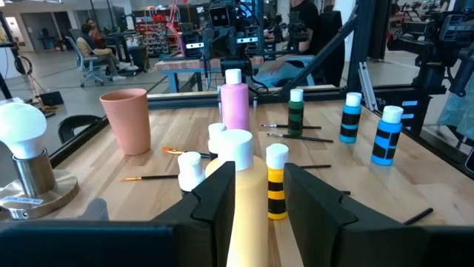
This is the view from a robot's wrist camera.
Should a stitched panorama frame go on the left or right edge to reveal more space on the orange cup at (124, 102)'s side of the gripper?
left

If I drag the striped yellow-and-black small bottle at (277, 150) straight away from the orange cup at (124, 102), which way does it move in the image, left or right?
right

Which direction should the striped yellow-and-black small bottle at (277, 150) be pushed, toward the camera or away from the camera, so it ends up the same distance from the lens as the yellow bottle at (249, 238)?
toward the camera

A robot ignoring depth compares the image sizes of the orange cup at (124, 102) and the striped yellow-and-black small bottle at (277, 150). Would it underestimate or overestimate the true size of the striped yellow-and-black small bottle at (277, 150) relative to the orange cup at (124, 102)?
overestimate

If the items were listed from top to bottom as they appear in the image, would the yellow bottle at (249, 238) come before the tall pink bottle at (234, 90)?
no

